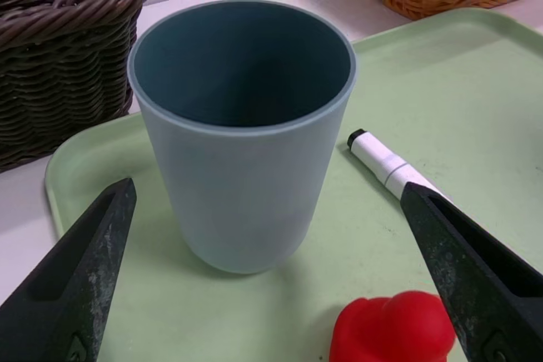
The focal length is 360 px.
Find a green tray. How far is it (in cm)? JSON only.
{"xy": [473, 96], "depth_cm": 25.8}
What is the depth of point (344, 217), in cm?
20.1
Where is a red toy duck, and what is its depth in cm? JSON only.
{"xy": [394, 332], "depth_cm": 12.9}
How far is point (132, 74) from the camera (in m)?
0.11
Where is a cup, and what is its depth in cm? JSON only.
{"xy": [243, 64], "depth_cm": 14.9}
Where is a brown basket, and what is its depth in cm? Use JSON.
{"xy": [6, 67], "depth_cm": 15.6}
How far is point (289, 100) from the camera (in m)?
0.15
